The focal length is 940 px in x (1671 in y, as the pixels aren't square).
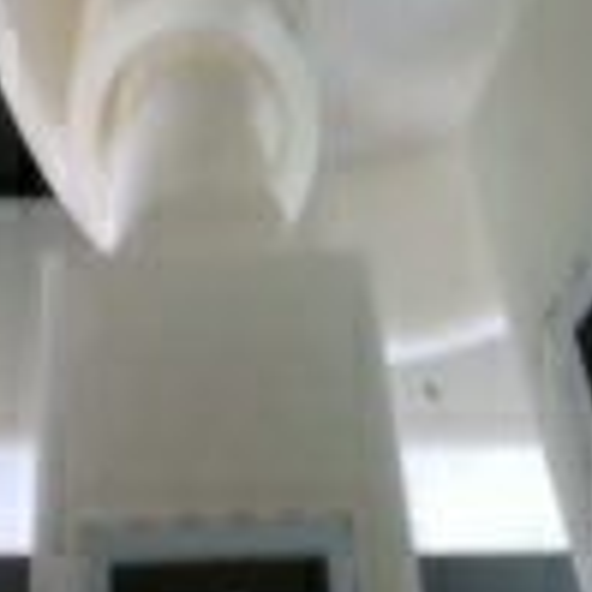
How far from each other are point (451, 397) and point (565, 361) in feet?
0.188

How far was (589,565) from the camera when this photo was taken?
0.351 feet

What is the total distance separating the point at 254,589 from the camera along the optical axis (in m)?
0.073

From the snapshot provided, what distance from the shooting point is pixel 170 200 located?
0.088 m

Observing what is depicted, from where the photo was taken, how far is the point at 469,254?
14.3 cm

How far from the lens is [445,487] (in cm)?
16.8

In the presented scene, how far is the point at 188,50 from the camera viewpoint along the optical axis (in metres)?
0.094

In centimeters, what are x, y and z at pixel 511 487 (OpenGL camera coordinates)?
(3.7, -1.9, -16.9)

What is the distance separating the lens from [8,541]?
164 millimetres

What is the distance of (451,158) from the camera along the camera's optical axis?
146 mm

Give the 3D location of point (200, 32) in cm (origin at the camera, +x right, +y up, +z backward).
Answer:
(-1.0, 1.5, -9.4)

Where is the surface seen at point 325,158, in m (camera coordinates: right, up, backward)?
(0.005, 0.012, -0.149)

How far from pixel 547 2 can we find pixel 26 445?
8.9 centimetres

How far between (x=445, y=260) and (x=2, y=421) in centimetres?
7.3

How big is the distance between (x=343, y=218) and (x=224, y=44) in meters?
0.054

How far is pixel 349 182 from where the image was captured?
148 millimetres
